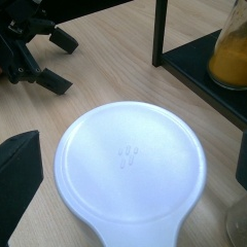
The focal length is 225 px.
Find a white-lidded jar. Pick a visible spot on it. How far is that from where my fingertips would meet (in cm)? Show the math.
Where the fingertips would meet: at (134, 136), depth ≈ 11.2 cm
White-lidded jar: at (131, 165), depth ≈ 8.6 cm
Ahead = object depth − fingertip depth = 8.6 − 11.2 = -2.6 cm
Right of the fingertips ≈ -0.3 cm
Down from the fingertips ≈ 0.9 cm
Distance = √(ahead² + right² + down²) = √((-2.6)² + (-0.3)² + 0.9²) = 2.8 cm
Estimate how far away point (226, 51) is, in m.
0.242
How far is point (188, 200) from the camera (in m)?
0.076
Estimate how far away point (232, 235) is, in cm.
17.0
